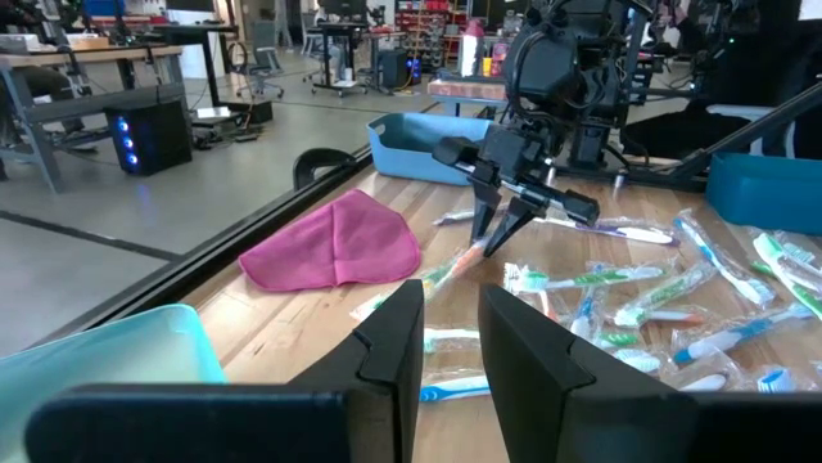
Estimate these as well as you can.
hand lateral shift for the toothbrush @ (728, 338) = 249 mm to the right
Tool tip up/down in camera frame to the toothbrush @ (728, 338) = down
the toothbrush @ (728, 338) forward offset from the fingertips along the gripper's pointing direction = 195 mm
